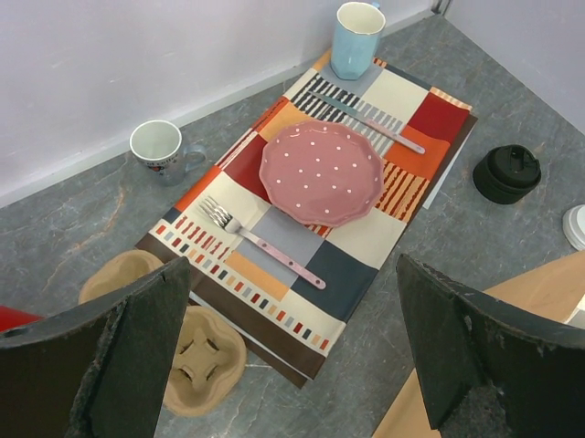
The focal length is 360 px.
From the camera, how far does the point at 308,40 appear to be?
677 millimetres

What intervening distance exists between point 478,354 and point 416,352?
0.04 meters

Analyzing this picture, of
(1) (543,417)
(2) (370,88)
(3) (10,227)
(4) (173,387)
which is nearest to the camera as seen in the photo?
(1) (543,417)

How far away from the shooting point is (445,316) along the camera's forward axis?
0.10 m

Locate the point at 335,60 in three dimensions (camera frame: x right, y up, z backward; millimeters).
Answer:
(68, 292, -652)

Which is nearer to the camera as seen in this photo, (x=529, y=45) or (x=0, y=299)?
(x=0, y=299)

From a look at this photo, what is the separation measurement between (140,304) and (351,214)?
464mm

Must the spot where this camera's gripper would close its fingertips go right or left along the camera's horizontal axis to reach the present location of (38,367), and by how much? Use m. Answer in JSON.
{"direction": "left", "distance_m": 0.044}

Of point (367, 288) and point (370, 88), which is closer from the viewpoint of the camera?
point (367, 288)

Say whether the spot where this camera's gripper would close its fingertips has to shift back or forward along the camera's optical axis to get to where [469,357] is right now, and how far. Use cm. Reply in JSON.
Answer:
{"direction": "back", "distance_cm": 6.1}

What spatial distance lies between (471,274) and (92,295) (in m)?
0.52

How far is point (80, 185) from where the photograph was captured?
1.791 ft

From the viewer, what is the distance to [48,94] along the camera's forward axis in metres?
0.47

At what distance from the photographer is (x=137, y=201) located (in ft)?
1.78

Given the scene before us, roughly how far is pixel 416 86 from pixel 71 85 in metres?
0.57

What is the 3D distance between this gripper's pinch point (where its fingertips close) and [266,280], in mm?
363

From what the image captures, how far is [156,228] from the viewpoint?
50.9 cm

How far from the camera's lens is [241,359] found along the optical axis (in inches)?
16.01

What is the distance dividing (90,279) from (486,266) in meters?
0.55

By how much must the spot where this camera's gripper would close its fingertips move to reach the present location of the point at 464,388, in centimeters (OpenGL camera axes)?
(4.4, -2.4, 5.9)

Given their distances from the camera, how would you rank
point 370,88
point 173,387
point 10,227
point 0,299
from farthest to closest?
1. point 370,88
2. point 10,227
3. point 0,299
4. point 173,387

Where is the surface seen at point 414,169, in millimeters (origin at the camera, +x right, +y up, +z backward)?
(196, 86, -602)

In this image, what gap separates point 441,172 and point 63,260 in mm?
597

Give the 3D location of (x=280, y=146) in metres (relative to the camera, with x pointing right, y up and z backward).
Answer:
(-0.029, 0.121, -0.588)

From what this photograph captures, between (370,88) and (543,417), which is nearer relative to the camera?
(543,417)

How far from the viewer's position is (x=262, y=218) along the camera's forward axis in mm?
543

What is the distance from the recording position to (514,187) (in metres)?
0.56
